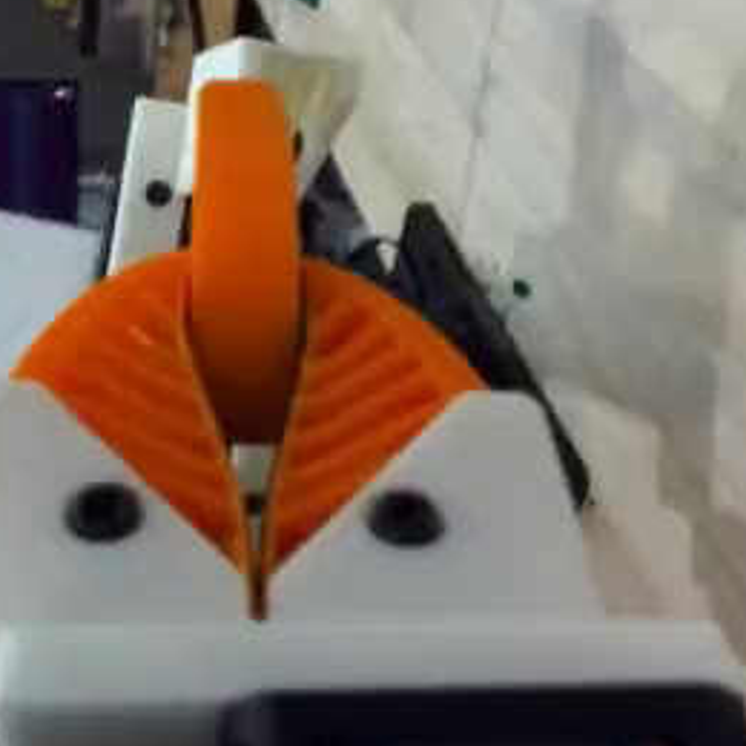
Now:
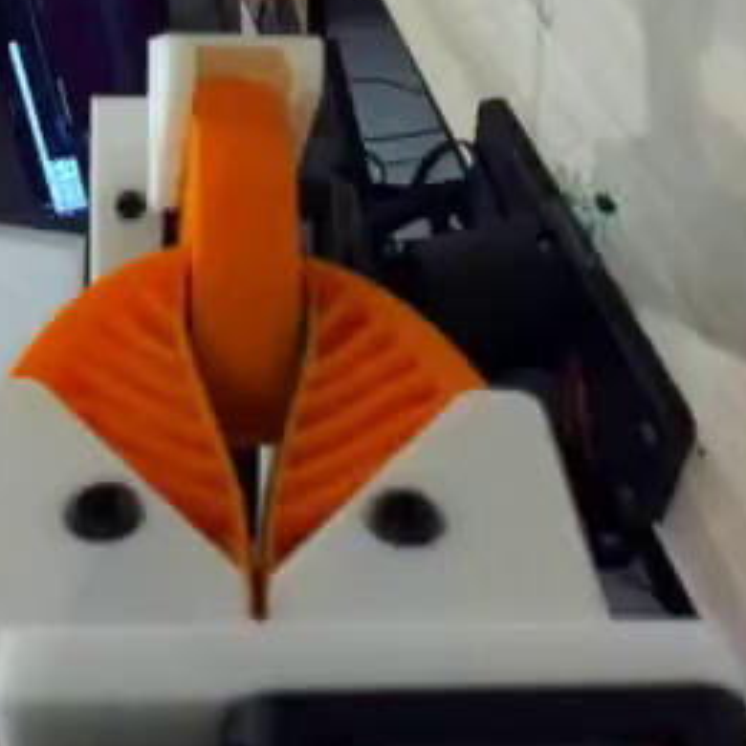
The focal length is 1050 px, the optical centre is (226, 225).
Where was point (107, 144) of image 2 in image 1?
[144, 138]
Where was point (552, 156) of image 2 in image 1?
[472, 251]
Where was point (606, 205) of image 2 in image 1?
[522, 289]
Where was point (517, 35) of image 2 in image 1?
[451, 146]
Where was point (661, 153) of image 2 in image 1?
[577, 239]
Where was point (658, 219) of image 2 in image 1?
[569, 299]
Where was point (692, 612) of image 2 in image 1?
hidden
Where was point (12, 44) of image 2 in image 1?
out of view
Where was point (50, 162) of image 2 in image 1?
out of view
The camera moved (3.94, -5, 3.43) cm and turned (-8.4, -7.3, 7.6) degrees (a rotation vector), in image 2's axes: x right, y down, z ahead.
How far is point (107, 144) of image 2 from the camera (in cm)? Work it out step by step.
In image 1: (144, 138)
Lens distortion: small
Corrected for the turn = (144, 138) rotated by (8.4, 7.3, -7.6) degrees = (256, -16)
Shift in y = -16 - 144 = -160 px
Pixels from centre = -16 - 225 = -241 px
Depth = (focal length * move down - pixels from centre * move ahead) / shift = (1050 * (-5) - (-241) * 3.43) / (-160) = (-5250 - (-826.63)) / (-160) = -4423.37 / (-160) = 27.6 cm
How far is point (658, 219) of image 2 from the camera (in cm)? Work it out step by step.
In image 1: (569, 299)
Lens distortion: small
Corrected for the turn = (569, 299) rotated by (8.4, 7.3, -7.6) degrees = (723, 87)
Shift in y = 87 - 219 = -132 px
Pixels from centre = 87 - 225 = -138 px
Depth = (focal length * move down - pixels from centre * move ahead) / shift = (1050 * (-5) - (-138) * 3.43) / (-132) = (-5250 - (-473.34)) / (-132) = -4776.66 / (-132) = 36.2 cm
